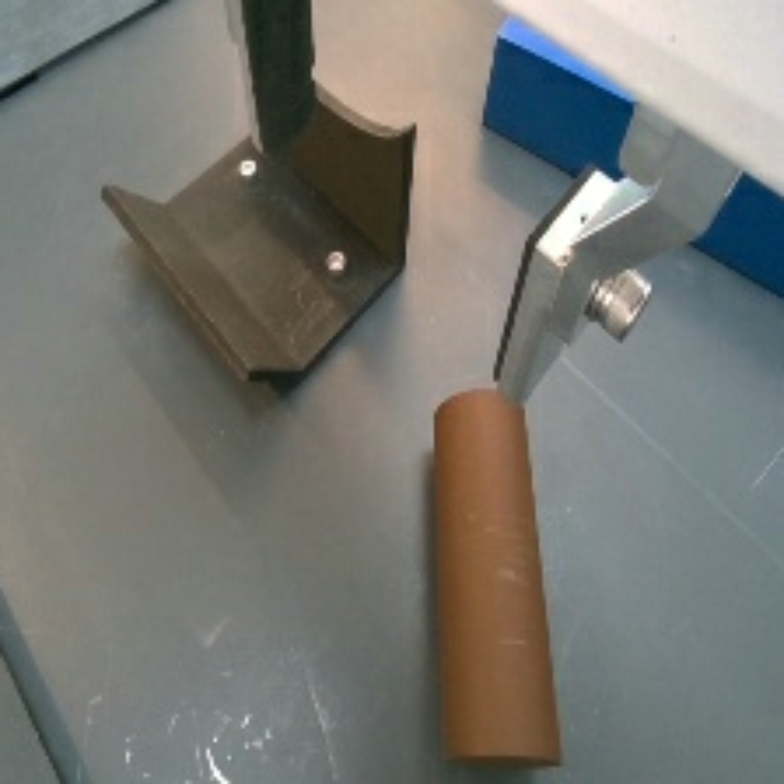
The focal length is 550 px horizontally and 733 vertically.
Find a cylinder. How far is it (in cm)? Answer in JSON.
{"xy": [498, 698], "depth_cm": 17.7}
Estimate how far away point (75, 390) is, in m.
0.270
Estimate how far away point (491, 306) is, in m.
0.295
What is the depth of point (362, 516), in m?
0.245
